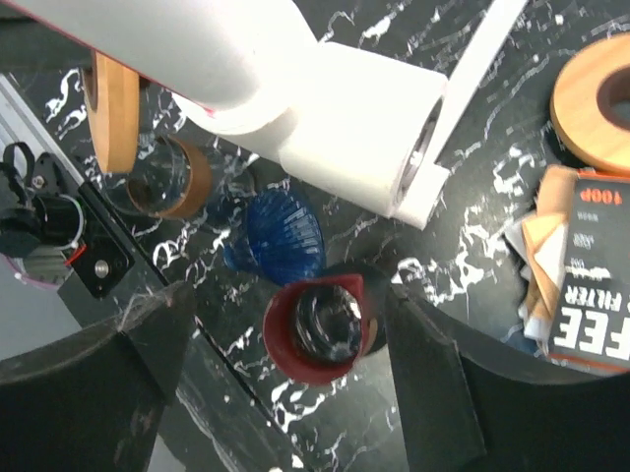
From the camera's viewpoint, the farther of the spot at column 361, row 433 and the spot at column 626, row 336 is the spot at column 361, row 433.
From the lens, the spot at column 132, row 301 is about 492 mm away.
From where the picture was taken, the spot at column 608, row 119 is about 322 mm away.
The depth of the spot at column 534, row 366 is 74 mm.
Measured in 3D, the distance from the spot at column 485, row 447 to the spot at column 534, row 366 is 16 mm.
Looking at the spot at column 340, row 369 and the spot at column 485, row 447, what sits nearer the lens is the spot at column 485, row 447.
